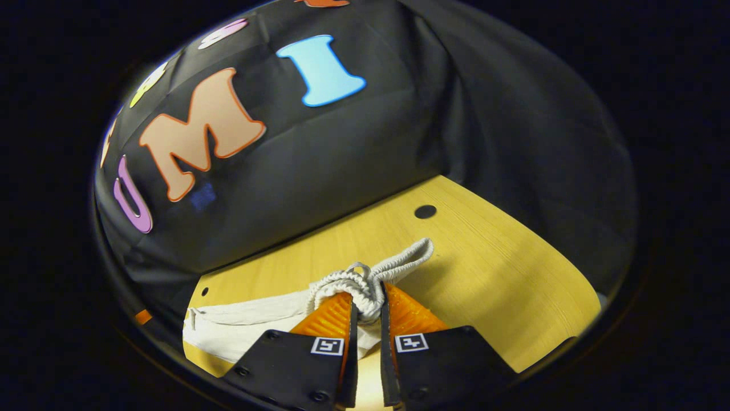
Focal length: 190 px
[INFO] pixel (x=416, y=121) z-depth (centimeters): 43.5
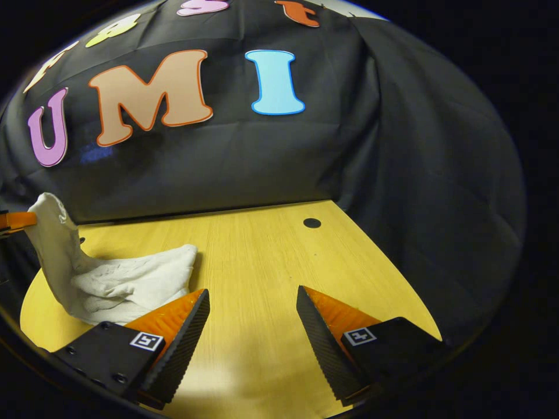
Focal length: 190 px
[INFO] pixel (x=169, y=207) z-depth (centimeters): 53.4
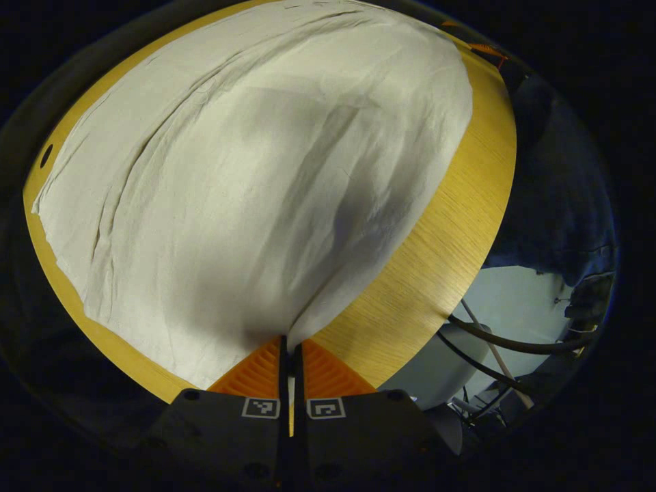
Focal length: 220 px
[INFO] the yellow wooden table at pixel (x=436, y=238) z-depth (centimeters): 13.0
